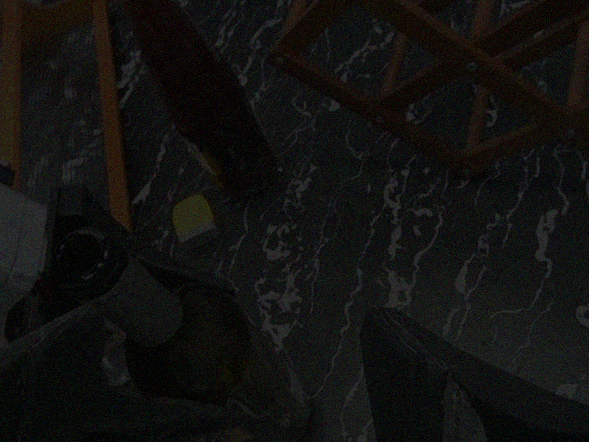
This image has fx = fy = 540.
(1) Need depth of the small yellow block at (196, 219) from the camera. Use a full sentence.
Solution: The z-distance from the camera to the small yellow block at (196, 219) is 0.572m.
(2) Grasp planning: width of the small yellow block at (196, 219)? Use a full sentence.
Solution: The physical width of the small yellow block at (196, 219) comes out to 0.047m.
